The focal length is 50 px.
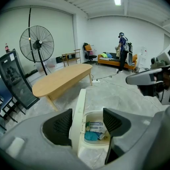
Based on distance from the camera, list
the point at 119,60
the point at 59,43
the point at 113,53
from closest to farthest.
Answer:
the point at 59,43, the point at 119,60, the point at 113,53

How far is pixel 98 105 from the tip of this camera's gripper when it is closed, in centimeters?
71.2

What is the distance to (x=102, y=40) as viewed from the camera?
200.2 cm

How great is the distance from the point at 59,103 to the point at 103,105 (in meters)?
0.739

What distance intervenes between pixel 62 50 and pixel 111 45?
90.65 inches

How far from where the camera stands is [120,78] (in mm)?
1308

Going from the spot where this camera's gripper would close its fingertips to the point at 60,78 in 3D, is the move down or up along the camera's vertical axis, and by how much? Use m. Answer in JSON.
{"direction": "up", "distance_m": 0.124}

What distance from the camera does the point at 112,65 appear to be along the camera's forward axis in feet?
7.646

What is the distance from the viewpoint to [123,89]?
3.128 ft

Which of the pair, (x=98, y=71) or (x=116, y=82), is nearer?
(x=116, y=82)

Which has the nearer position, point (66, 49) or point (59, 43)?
point (59, 43)

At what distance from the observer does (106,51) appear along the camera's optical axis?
2232 mm

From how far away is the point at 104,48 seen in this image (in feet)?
7.233

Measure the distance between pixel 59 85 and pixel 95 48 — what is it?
2.960 metres

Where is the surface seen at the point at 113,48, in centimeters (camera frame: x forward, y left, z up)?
(199.1, -140.1, 184.4)

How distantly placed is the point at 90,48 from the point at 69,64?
1.442m

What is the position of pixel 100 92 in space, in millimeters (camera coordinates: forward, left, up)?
(944, -307, -154)

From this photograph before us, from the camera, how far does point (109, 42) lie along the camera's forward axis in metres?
1.907

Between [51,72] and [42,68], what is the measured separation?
0.932 feet

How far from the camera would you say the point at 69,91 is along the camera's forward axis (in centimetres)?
104.0

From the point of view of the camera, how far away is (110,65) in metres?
2.298

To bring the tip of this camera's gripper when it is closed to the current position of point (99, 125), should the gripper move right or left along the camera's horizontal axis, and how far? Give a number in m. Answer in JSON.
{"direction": "right", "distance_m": 0.116}

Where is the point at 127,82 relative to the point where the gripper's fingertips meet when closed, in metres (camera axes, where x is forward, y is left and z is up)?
(0.010, -0.108, 0.060)

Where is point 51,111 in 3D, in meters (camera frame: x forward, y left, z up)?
(0.684, 0.546, -0.433)

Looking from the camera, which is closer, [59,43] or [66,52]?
[59,43]

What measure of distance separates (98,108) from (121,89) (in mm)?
715

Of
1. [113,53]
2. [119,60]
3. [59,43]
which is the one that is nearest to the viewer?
[59,43]
